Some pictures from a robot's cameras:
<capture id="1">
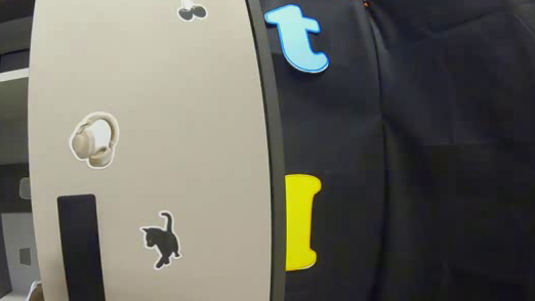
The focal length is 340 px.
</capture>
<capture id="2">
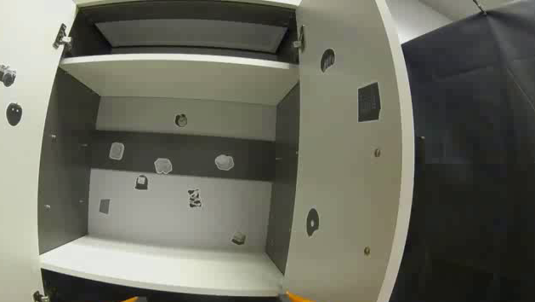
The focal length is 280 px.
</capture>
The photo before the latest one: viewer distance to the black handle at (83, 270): 27.0 cm
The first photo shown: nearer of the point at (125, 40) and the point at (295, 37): the point at (125, 40)
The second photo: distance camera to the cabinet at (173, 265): 48.3 cm
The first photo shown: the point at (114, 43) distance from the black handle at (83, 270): 28.5 cm
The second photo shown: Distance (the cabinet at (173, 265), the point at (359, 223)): 40.6 cm
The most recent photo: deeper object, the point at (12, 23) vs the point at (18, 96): the point at (18, 96)
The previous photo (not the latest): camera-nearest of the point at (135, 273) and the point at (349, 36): the point at (135, 273)
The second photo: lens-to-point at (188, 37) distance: 64.6 cm
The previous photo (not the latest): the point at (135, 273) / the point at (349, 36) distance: 115.1 cm
